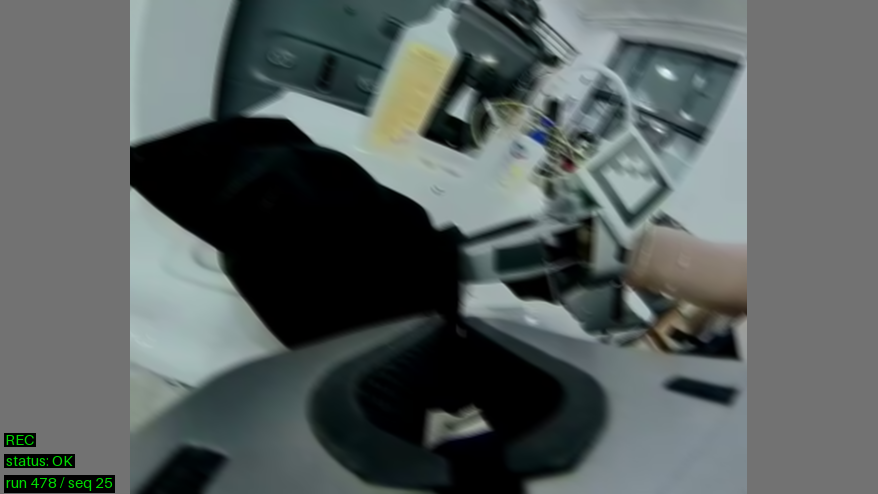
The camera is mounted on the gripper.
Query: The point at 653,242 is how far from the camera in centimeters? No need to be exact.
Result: Approximately 14 cm.
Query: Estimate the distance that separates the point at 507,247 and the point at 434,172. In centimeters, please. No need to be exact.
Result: I'd say 34 cm.
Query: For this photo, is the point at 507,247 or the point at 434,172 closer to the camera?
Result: The point at 507,247 sits closer.
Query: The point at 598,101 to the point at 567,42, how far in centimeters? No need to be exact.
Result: It's about 240 cm.
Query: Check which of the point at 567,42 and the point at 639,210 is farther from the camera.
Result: The point at 567,42 is the farther one.
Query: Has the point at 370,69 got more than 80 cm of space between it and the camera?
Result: No
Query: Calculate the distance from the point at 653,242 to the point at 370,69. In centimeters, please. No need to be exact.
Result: Estimated: 67 cm.
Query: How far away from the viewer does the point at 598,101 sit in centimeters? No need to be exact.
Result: About 425 cm.
